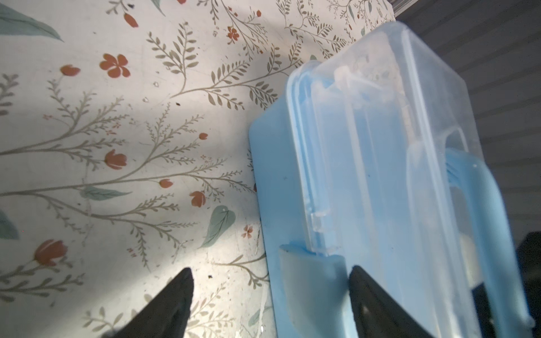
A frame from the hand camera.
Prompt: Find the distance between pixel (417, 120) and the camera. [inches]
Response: Roughly 3.3 inches

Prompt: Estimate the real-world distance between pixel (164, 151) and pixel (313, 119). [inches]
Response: Roughly 4.2 inches

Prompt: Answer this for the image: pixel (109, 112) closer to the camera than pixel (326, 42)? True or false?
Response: True

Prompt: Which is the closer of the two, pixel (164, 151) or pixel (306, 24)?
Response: Pixel (164, 151)

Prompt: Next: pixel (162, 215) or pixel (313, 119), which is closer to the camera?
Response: Pixel (313, 119)

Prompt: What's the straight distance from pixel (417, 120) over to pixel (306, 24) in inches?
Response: Roughly 9.6 inches

